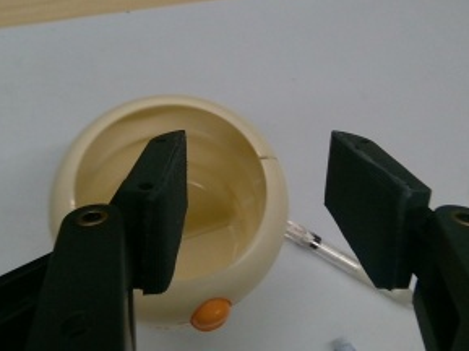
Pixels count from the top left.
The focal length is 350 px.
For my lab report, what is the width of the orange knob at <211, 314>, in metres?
0.015 m
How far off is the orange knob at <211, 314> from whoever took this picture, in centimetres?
13.0 cm
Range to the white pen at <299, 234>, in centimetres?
24.3 cm
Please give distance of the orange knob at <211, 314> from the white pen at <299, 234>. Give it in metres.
0.125 m
